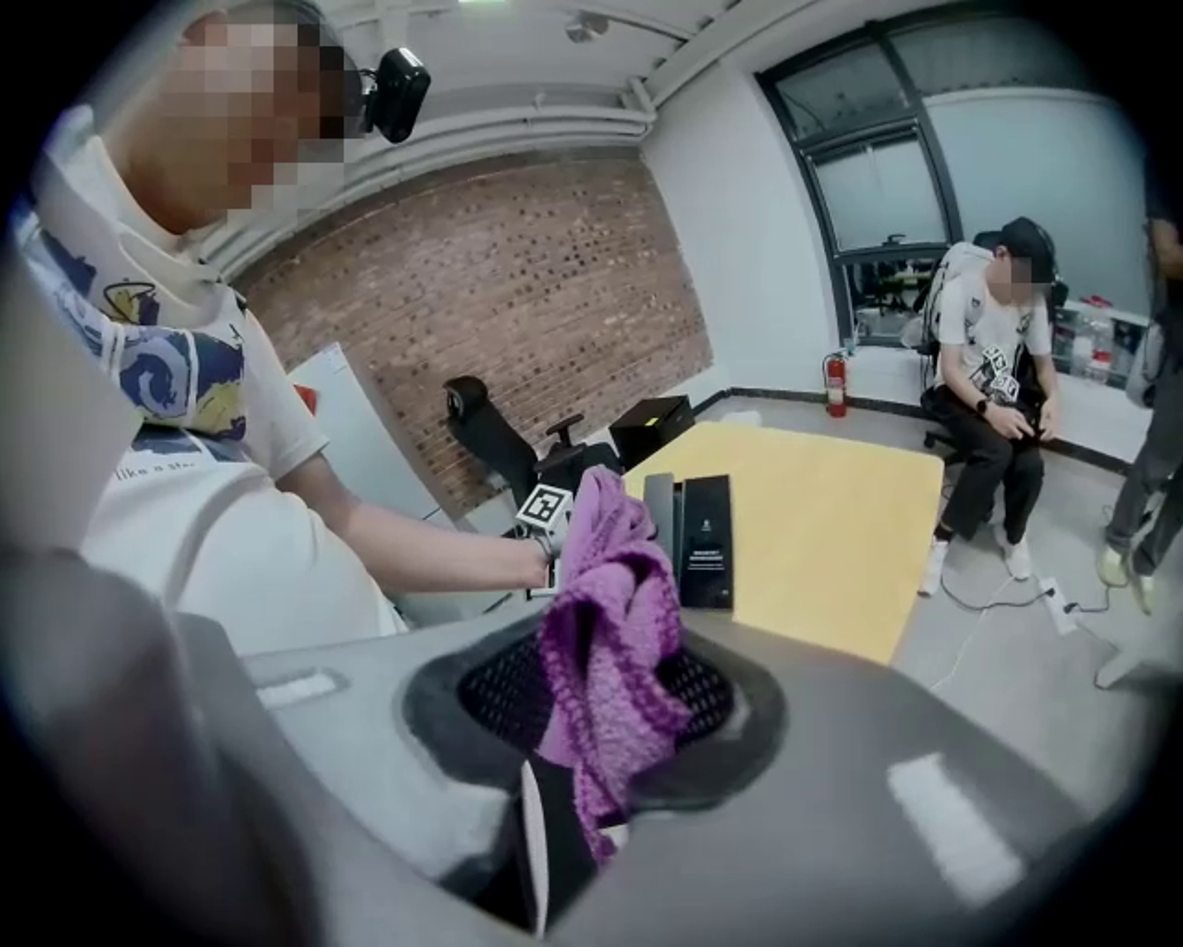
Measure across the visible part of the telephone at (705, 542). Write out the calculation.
True size ~ 7.0 cm
Endpoints: (675, 542), (731, 542)
Size in pixels = 731 - 675 = 56 px
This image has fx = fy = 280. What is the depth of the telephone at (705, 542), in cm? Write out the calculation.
Depth = focal length * true size / size in pixels = 280 * 7.0 / 56 = 35.0 cm
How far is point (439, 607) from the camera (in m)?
1.221
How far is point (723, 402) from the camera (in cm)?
240.8
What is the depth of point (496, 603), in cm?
140.2
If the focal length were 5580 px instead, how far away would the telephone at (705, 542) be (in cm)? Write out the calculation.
Depth = focal length * true size / size in pixels = 5580 * 7.0 / 56 = 697.5 cm
